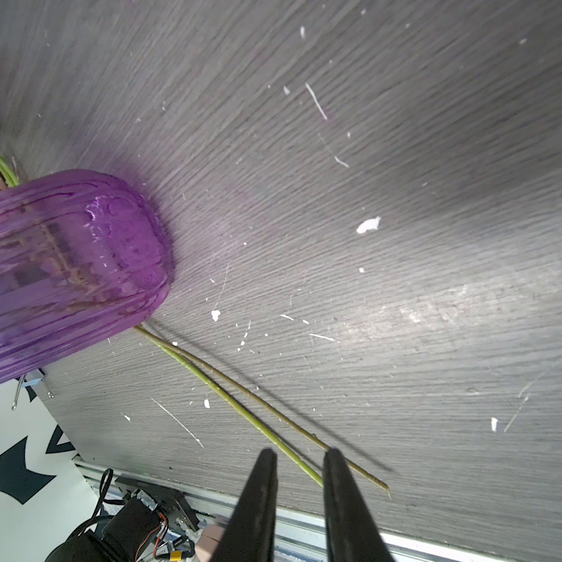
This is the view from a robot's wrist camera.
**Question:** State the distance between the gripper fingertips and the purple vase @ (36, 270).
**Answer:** Around 180 mm

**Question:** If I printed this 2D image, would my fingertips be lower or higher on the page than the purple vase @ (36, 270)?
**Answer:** Lower

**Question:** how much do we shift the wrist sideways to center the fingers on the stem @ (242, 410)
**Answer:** Left 50 mm

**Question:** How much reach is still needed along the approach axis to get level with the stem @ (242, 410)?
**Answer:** Around 131 mm

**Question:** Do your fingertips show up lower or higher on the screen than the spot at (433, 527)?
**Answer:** Higher

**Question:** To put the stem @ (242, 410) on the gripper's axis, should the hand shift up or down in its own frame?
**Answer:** Down

